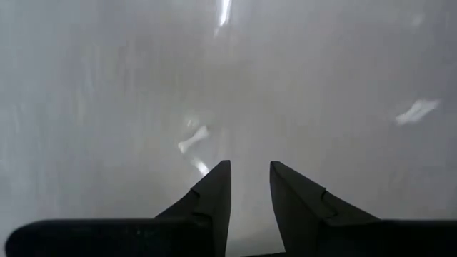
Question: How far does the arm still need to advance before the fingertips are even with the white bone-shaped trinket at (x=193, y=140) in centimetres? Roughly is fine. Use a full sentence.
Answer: Along the tool axis, the white bone-shaped trinket at (x=193, y=140) sits beyond the tool tip by 6 centimetres.

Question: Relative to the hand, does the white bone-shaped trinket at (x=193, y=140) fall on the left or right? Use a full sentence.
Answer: The lateral correction needed for the white bone-shaped trinket at (x=193, y=140) is to the left.

